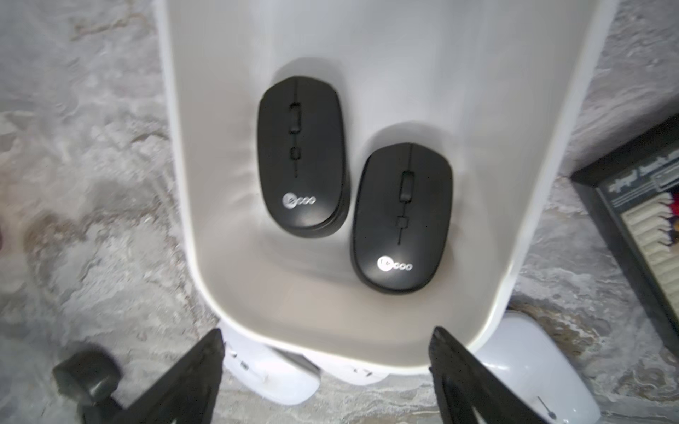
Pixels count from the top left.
1. Locate the black mouse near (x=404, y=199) in 3D relative to the camera. Output x, y, z in centimeters, where the axes are x forward, y right, z down.
(14.2, 4.5, -0.4)
